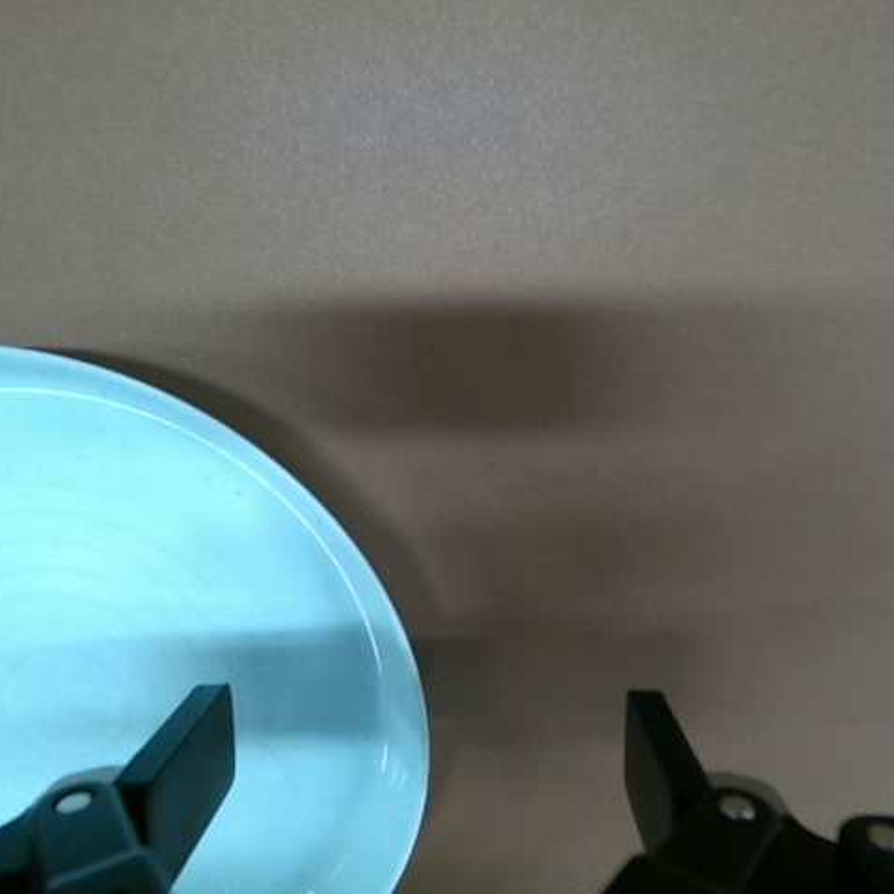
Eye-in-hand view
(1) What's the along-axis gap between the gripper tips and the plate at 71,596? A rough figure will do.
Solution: 0.01 m more.
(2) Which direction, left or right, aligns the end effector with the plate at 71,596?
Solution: Left, as far as I can tell.
